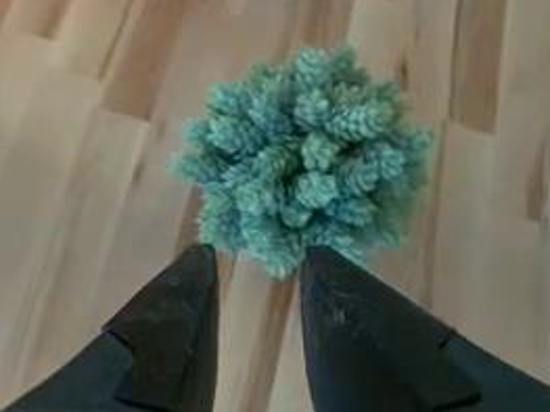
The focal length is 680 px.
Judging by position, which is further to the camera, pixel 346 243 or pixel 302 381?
pixel 302 381

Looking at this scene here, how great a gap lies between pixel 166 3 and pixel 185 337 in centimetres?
50.8

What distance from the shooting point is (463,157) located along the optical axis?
1.804 ft

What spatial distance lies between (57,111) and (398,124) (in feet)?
0.827

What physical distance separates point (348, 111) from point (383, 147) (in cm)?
2.8

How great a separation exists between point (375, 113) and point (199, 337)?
0.313 meters

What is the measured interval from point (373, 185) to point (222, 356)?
0.164 meters

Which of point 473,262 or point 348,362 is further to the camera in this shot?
point 473,262

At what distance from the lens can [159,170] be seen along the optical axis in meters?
0.493

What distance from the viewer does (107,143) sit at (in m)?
0.491

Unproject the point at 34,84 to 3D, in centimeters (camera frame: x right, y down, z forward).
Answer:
(-18.2, -9.2, 49.3)

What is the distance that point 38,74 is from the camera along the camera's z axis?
1.630ft

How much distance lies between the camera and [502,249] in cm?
53.1

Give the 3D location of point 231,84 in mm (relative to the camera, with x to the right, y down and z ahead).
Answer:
(-27, -72, 399)

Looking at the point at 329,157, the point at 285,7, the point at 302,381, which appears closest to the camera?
the point at 329,157

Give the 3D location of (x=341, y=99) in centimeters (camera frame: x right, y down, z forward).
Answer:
(3.7, -6.1, 39.1)

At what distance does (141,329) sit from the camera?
2.92 inches

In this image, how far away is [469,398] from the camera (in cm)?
6.6

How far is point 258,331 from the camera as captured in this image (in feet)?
1.545

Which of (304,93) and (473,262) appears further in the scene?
(473,262)

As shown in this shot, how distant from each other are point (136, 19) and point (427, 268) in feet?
0.969

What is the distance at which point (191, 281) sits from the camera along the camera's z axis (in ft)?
0.292

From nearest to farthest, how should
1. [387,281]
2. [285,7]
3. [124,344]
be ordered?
[124,344] < [387,281] < [285,7]
